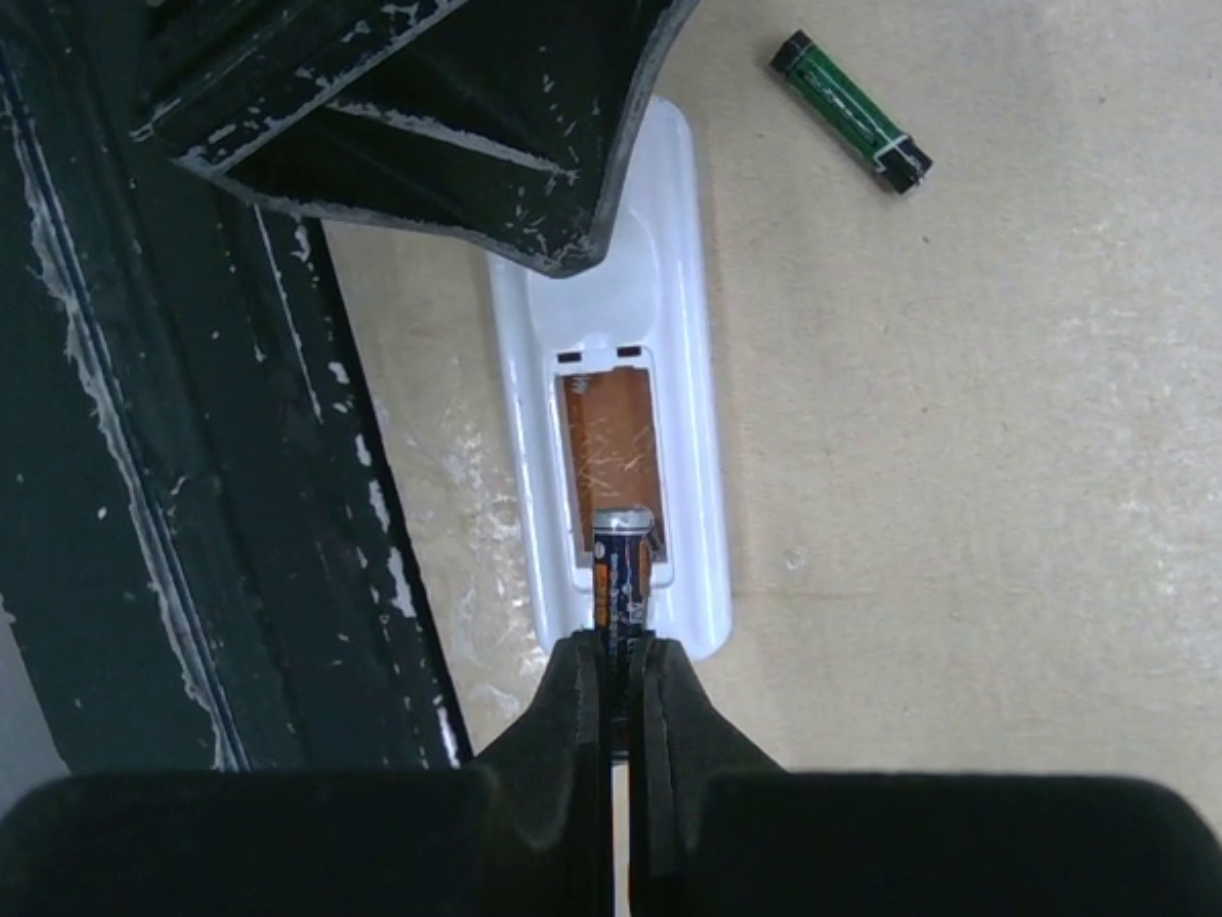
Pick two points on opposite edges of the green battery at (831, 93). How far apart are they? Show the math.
Real size ≈ 4.2 cm
Opposite edges: (783, 45), (919, 181)
Apparent size = √((919 − 783)² + (181 − 45)²) = 192 px
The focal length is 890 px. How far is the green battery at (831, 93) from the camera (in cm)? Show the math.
Distance = focal length × real size ÷ apparent size = 890 × 4.2 ÷ 192 = 19.5 cm
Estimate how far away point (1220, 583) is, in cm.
21.9
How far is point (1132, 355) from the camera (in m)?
0.21
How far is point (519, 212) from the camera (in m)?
0.15
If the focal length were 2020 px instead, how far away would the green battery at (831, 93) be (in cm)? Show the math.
Distance = focal length × real size ÷ apparent size = 2020 × 4.2 ÷ 192 = 44.2 cm
